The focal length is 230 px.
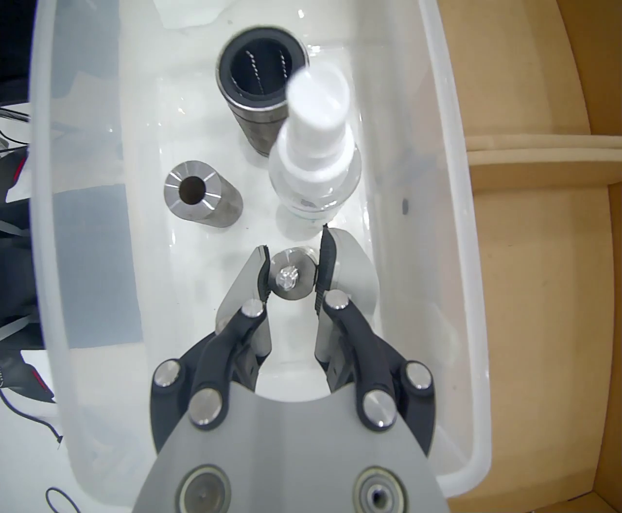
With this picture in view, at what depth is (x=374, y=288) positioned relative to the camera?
0.329ft

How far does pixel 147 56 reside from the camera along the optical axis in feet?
0.591

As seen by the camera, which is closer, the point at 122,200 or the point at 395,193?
the point at 395,193

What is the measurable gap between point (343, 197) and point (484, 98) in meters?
0.188

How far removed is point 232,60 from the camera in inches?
4.89

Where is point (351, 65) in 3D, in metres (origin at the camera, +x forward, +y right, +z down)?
(0.187, 0.038, -0.150)

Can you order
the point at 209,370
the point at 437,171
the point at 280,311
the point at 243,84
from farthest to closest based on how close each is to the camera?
the point at 280,311, the point at 243,84, the point at 437,171, the point at 209,370

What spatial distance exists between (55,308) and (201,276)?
99 mm

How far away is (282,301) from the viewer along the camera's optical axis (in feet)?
0.632

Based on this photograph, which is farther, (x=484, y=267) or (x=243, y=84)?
(x=484, y=267)

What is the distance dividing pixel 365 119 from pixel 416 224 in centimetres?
10.8

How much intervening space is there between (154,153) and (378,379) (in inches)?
9.05

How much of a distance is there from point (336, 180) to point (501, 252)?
0.596 feet

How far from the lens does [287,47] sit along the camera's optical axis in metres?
0.120

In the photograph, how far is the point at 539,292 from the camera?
181 millimetres

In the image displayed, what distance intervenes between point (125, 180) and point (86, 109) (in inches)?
2.83

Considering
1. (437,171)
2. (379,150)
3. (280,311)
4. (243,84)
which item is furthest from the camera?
(280,311)

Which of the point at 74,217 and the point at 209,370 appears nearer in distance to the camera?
the point at 209,370

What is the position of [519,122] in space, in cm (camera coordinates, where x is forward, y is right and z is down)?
(18.1, 18.0, -10.3)

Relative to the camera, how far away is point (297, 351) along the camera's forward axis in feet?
0.632

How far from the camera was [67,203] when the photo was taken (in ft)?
0.366

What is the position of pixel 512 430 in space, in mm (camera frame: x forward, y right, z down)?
(181, 182, 162)

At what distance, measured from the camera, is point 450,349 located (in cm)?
10.7
